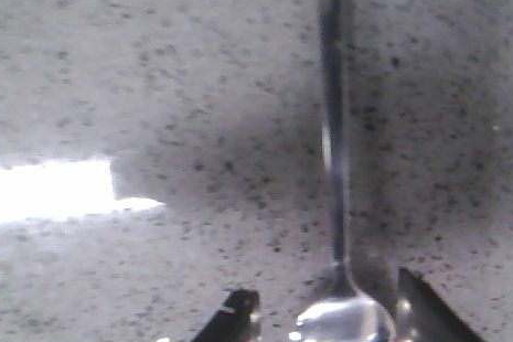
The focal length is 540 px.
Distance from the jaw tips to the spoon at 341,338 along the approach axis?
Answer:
56 mm from the fingertips.
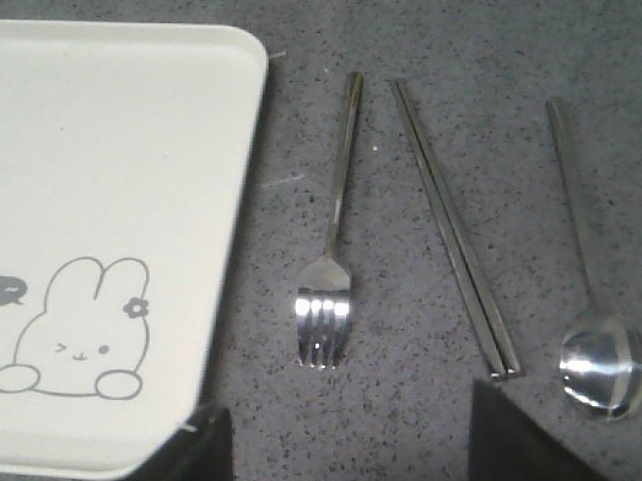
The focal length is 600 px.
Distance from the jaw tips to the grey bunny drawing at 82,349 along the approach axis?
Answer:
147 mm from the fingertips.
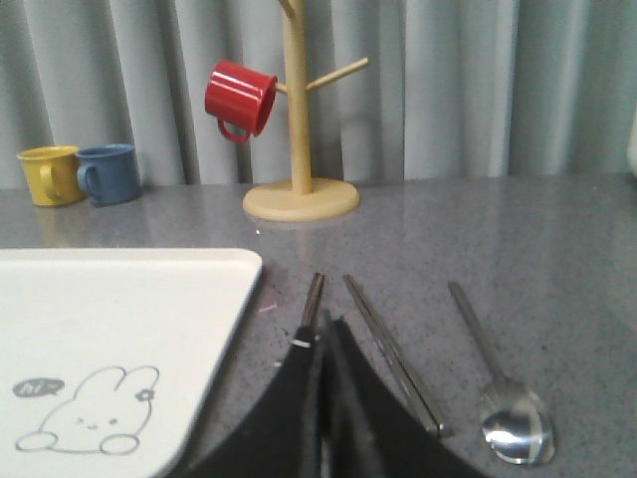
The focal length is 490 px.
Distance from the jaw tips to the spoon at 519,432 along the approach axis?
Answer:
102 mm from the fingertips.
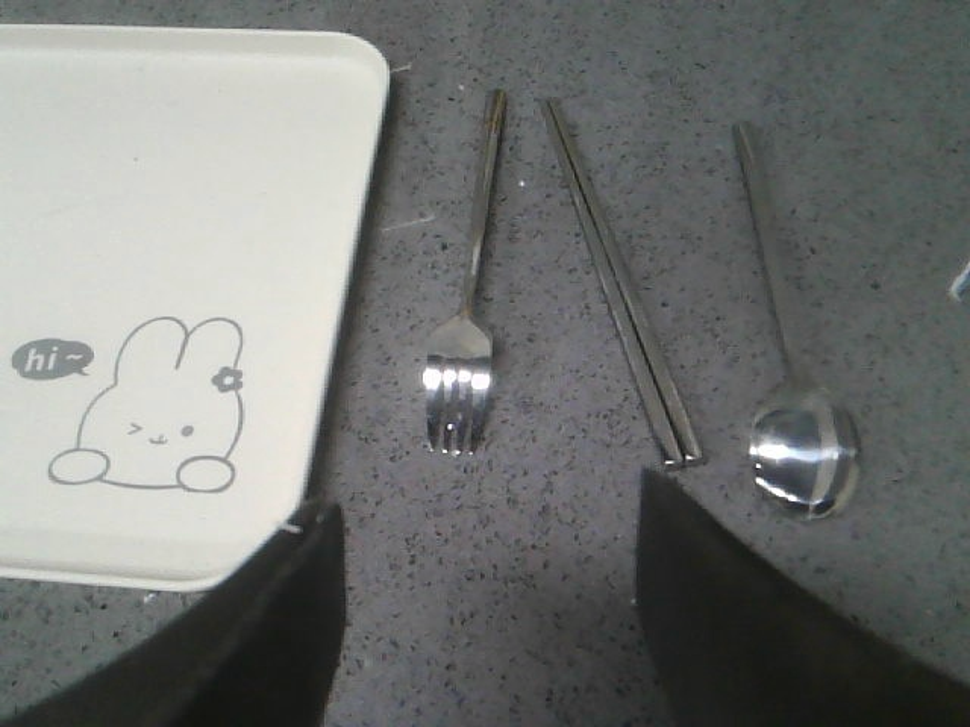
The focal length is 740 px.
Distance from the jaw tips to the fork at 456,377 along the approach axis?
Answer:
160 mm from the fingertips.
